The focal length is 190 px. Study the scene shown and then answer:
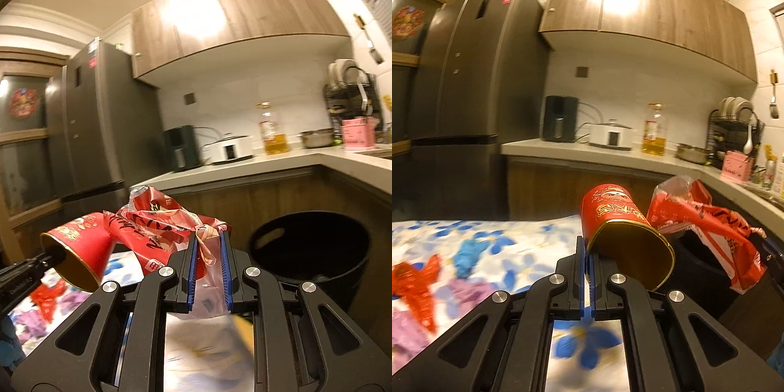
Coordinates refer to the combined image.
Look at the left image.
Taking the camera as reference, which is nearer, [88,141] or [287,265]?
[287,265]

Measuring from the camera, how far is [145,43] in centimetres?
94.9

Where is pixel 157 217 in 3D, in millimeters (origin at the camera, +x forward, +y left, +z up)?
(149, 32, -18)

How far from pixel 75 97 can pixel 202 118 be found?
957 millimetres

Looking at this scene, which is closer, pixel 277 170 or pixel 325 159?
pixel 325 159

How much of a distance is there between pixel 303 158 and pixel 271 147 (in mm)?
380

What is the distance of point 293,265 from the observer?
0.37m

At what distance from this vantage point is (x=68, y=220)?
1.17m

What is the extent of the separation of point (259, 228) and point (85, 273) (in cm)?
31.1

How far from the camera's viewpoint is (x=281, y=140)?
1002 millimetres

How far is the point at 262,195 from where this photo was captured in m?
0.81

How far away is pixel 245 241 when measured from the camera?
0.89m

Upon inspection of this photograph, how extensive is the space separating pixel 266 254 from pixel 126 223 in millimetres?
315

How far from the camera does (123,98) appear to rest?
0.98m

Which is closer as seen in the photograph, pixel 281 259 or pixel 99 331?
pixel 99 331

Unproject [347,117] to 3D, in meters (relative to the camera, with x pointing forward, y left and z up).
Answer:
(0.832, -1.011, 0.532)

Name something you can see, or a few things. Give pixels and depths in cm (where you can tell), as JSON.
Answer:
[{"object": "black bin", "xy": [311, 244], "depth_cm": 35.1}, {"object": "crumpled red-and-clear plastic bag", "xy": [162, 222]}]

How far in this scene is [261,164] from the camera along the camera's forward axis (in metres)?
0.76
